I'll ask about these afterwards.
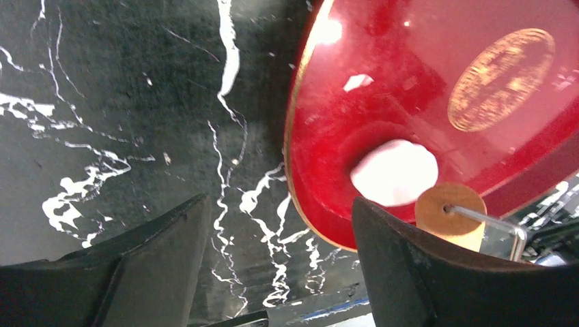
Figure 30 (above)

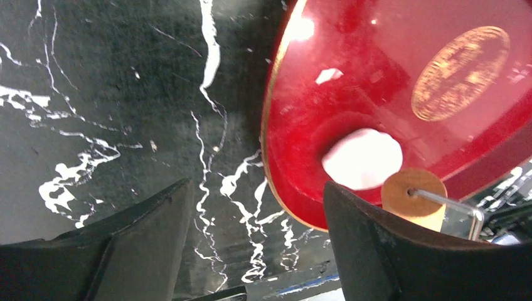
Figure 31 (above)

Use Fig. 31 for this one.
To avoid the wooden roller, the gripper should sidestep left.
